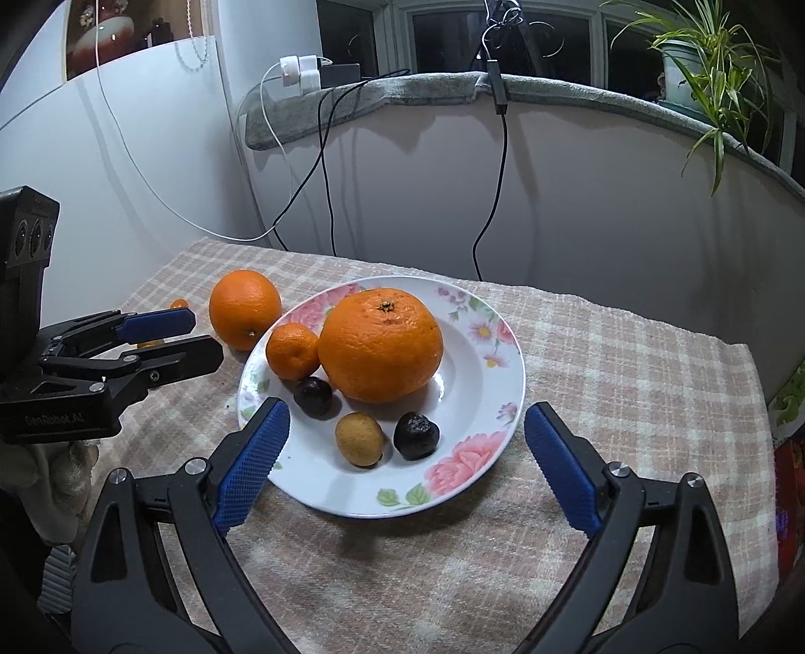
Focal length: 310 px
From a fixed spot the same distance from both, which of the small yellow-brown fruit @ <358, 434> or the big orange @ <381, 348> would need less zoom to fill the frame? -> the big orange
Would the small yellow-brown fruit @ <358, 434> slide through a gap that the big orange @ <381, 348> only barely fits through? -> yes
